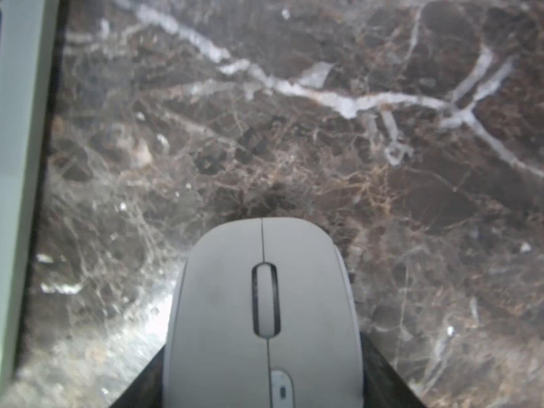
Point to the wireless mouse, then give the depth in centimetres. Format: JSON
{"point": [225, 318], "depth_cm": 6.9}
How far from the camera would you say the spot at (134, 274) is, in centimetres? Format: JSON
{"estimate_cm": 9.5}
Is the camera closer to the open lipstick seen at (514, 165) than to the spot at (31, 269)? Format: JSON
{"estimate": null}
